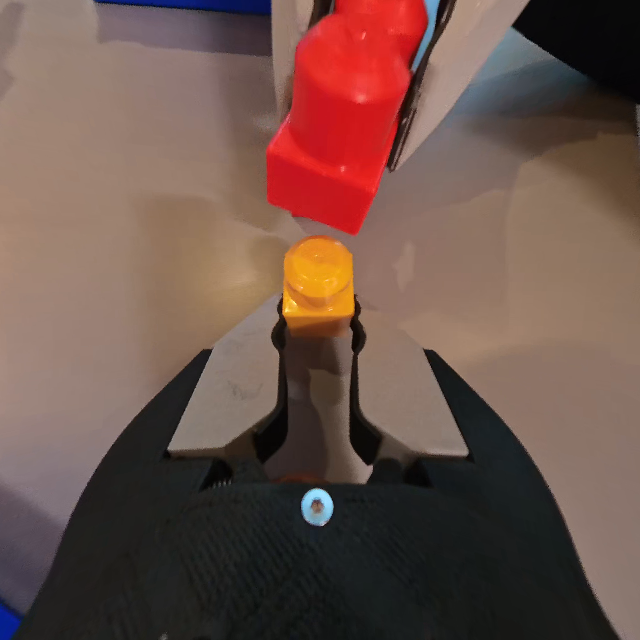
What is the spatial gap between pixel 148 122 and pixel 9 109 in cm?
9.3

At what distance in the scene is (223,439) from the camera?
0.07m

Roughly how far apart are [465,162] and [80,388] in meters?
0.30

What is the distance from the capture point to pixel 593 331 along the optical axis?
0.18 m

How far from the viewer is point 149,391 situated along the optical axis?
0.15m

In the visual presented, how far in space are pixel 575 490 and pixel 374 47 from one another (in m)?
0.23

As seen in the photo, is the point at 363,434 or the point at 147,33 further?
the point at 147,33

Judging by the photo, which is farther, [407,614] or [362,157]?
[362,157]

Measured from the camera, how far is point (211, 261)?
174mm

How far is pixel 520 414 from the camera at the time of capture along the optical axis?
0.547 ft

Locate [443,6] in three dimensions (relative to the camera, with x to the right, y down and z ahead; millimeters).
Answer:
(32, -82, 70)

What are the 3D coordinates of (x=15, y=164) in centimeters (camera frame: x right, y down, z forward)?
(-20.1, -10.3, 17.7)

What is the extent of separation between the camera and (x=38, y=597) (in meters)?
0.04

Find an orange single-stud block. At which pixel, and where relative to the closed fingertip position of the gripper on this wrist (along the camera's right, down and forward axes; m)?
(318,287), offset (0.000, 0.003, -0.054)

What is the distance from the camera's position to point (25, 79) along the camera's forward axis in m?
0.19

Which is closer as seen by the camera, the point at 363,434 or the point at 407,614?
the point at 407,614

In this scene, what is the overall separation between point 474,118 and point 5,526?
1.307 feet

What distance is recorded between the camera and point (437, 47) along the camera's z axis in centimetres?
7.0
